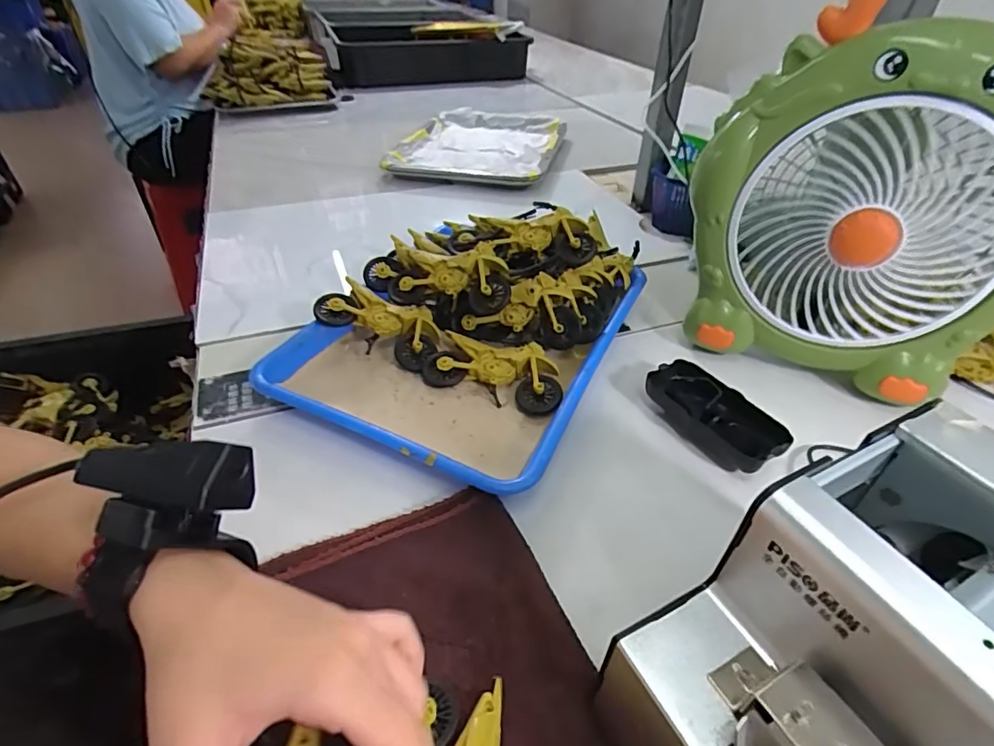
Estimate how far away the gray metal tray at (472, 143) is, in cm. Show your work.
Opposite edges: (399, 141), (556, 155)
Physical size ~ 28.1 cm
Apparent size = sqrt((556 - 399)**2 + (155 - 141)**2) = 158 px
Focal length ~ 530 px
Depth = focal length * physical size / apparent size = 530 * 28.1 / 158 = 94.3 cm
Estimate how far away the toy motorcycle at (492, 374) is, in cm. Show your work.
Opposite edges: (428, 357), (562, 399)
Physical size ~ 12.1 cm
Apparent size = sqrt((562 - 428)**2 + (399 - 357)**2) = 140 px
Depth = focal length * physical size / apparent size = 530 * 12.1 / 140 = 45.8 cm
